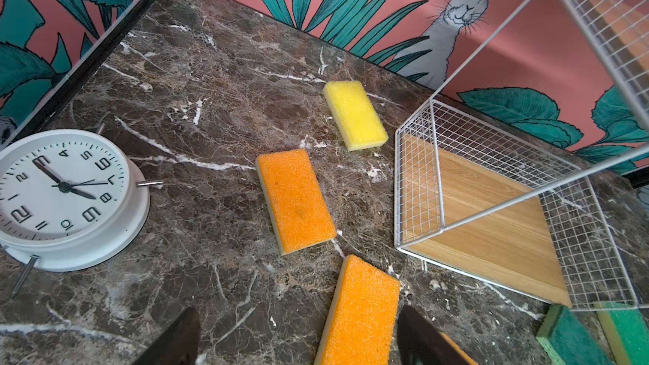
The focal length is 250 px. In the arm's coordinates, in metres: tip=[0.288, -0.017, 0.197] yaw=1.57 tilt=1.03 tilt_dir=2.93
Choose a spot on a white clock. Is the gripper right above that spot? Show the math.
White clock: pixel (61, 195)
Where the gripper would land: (238, 327)
Gap right in the image ~ -0.162 m
Gap up in the image ~ 0.090 m
Image right, in the arm's axes = (cos(yaw), sin(yaw)) = (cos(1.57), sin(1.57)) = (0.001, 1.000)
Image up, in the arm's axes = (-sin(yaw), cos(yaw)) = (-1.000, 0.001)
Move = gap right * image right + gap up * image up = -0.162 * (0.001, 1.000) + 0.090 * (-1.000, 0.001) = (-0.090, -0.162) m
Goal = tip + move = (0.288, -0.017) + (-0.090, -0.162) = (0.198, -0.179) m
Length of the move = sqrt((-0.090)**2 + (-0.162)**2) = 0.185 m
Lined up (within 0.02 m)? 0.185 >= 0.02, so no
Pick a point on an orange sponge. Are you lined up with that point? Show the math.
Orange sponge: pixel (359, 328)
Where the gripper would land: (238, 327)
Gap right in the image ~ 0.122 m
Gap up in the image ~ -0.002 m
Image right, in the arm's axes = (cos(yaw), sin(yaw)) = (cos(1.57), sin(1.57)) = (0.001, 1.000)
Image up, in the arm's axes = (-sin(yaw), cos(yaw)) = (-1.000, 0.001)
Move = gap right * image right + gap up * image up = 0.122 * (0.001, 1.000) + (-0.002) * (-1.000, 0.001) = (0.002, 0.122) m
Goal = tip + move = (0.288, -0.017) + (0.002, 0.122) = (0.290, 0.105) m
Length of the move = sqrt(0.002**2 + 0.122**2) = 0.122 m
Lined up (within 0.02 m)? 0.122 >= 0.02, so no
